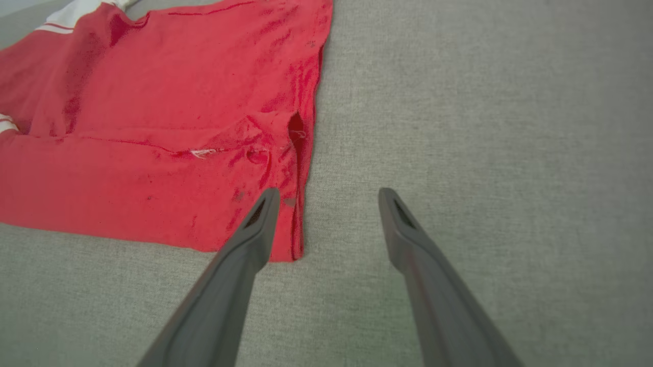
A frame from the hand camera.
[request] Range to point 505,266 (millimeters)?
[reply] Somewhere near 138 mm.
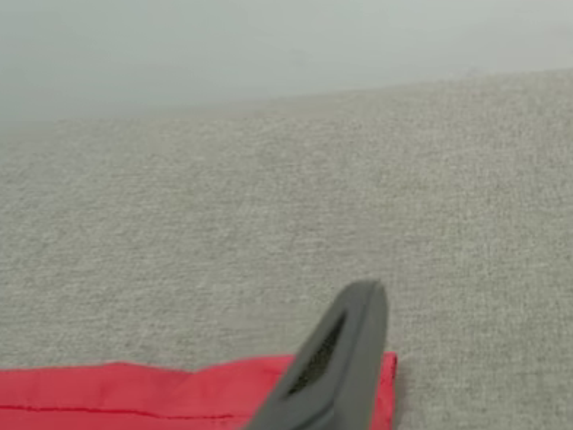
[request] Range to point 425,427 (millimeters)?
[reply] Somewhere near 191 mm.
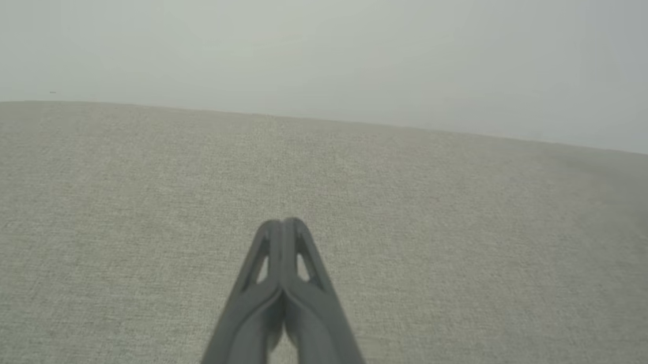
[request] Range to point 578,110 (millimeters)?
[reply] Somewhere near 704 mm.
